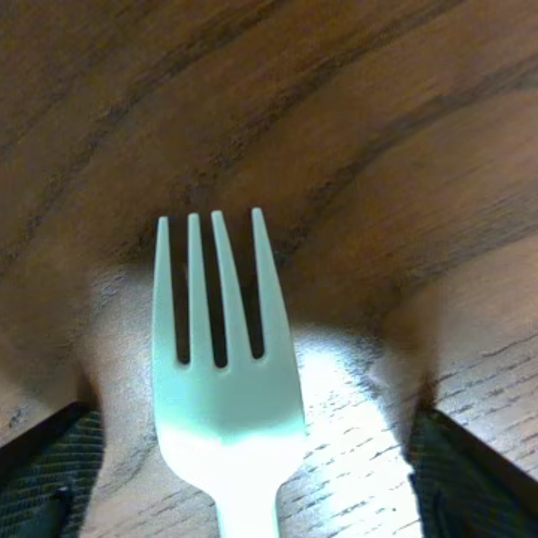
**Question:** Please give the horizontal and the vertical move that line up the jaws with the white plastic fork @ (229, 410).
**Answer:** 4 millimetres left, 16 millimetres up

